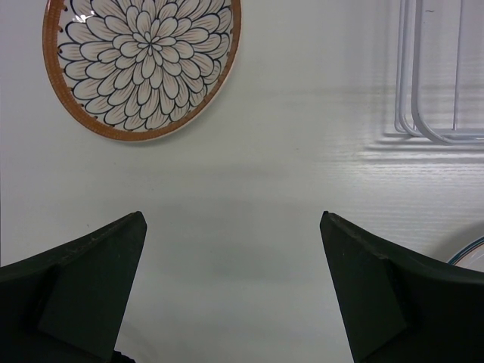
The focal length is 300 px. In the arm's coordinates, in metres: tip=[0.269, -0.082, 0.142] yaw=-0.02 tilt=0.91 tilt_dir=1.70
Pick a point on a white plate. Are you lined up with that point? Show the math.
White plate: at (469, 253)
Going straight down, the gripper lands at: (264, 204)
Offset right in the picture: about 0.173 m
Offset up in the picture: about -0.041 m
Picture right, in the arm's axes = (cos(yaw), sin(yaw)) = (cos(-0.02), sin(-0.02)) = (1.000, -0.020)
Picture up, in the arm's axes = (-sin(yaw), cos(yaw)) = (0.020, 1.000)
Move = offset right * picture right + offset up * picture up = 0.173 * (1.000, -0.020) + (-0.041) * (0.020, 1.000) = (0.172, -0.044) m
New position = tip + move = (0.269, -0.082) + (0.172, -0.044) = (0.441, -0.126) m
Distance to move = sqrt(0.172^2 + (-0.044)^2) = 0.178 m
Lined up (within 0.02 m)? 0.178 >= 0.02, so no
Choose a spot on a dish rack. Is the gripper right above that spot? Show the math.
Dish rack: at (431, 128)
Going straight down, the gripper lands at: (264, 204)
Offset right in the picture: about 0.147 m
Offset up in the picture: about 0.065 m
Picture right, in the arm's axes = (cos(yaw), sin(yaw)) = (cos(-0.02), sin(-0.02)) = (1.000, -0.020)
Picture up, in the arm's axes = (-sin(yaw), cos(yaw)) = (0.020, 1.000)
Move = offset right * picture right + offset up * picture up = 0.147 * (1.000, -0.020) + 0.065 * (0.020, 1.000) = (0.148, 0.062) m
New position = tip + move = (0.269, -0.082) + (0.148, 0.062) = (0.417, -0.020) m
Distance to move = sqrt(0.148^2 + 0.062^2) = 0.160 m
Lined up (within 0.02 m)? 0.160 >= 0.02, so no
